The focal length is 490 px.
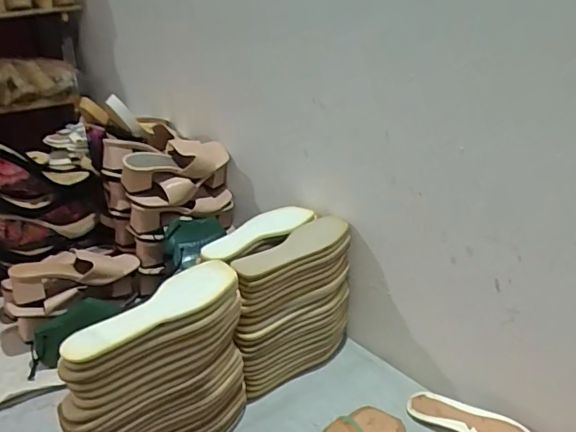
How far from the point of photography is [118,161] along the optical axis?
3.377 ft

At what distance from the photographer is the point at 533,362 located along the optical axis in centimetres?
66.1

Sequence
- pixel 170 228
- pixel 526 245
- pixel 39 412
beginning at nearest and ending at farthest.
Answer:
pixel 526 245 < pixel 39 412 < pixel 170 228

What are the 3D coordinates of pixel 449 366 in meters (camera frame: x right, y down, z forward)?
(0.258, 0.240, 0.783)

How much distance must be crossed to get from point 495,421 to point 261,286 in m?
0.383

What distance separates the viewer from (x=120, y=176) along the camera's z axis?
0.995 m

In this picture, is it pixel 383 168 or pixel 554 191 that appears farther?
pixel 383 168

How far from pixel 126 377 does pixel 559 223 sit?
558 mm

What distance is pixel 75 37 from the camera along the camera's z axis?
58.29 inches

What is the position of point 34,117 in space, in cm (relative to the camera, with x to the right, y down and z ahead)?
(-70.3, -27.4, 135.7)

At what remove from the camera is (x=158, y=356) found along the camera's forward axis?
2.008ft

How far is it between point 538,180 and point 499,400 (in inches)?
13.24

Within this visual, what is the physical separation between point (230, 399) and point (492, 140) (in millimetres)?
514

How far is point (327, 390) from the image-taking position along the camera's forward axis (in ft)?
2.712

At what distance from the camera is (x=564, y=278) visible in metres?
0.603

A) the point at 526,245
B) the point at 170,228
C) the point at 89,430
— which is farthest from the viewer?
the point at 170,228

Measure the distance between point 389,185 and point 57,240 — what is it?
28.57 inches

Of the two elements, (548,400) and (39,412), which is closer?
(548,400)

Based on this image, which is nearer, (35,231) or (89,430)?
(89,430)

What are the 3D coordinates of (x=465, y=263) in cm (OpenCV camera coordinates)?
(25.8, 6.9, 71.3)

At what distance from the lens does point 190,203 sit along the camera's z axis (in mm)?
1048

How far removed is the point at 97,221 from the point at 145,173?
246mm

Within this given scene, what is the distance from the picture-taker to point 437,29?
0.648 m
